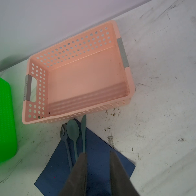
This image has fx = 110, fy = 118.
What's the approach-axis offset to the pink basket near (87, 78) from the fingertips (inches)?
11.0
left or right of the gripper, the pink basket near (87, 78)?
left
